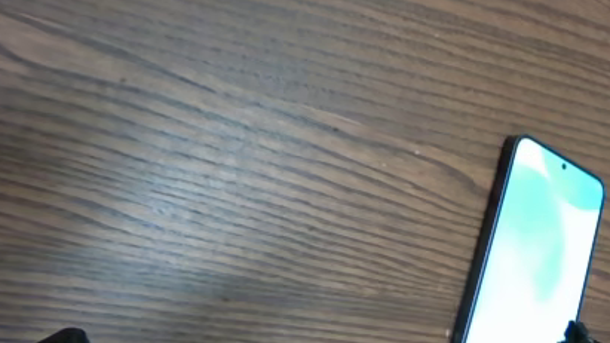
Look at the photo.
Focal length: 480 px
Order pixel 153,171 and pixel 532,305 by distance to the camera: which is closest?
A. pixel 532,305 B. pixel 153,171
B
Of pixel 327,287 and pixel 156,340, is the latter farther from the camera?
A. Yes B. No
B
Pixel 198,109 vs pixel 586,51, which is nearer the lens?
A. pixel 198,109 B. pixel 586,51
A
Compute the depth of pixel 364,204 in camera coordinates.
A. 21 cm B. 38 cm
A
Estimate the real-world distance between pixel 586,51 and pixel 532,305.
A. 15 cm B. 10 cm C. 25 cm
A
